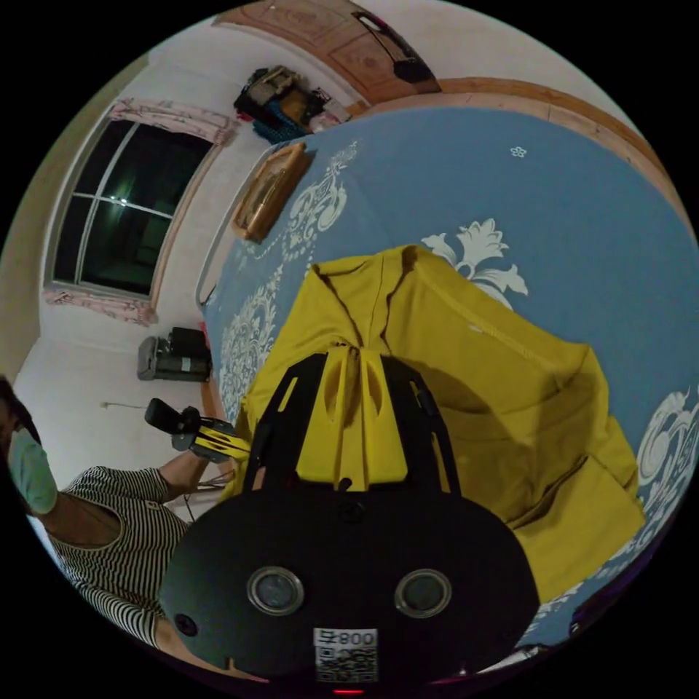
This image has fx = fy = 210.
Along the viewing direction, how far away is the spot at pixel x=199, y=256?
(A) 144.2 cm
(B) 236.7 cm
B
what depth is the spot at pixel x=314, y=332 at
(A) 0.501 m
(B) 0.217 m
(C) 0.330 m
C
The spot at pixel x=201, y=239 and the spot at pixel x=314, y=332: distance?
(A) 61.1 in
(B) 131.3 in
B
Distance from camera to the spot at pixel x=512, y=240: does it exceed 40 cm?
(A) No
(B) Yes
A
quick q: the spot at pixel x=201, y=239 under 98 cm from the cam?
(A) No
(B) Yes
A
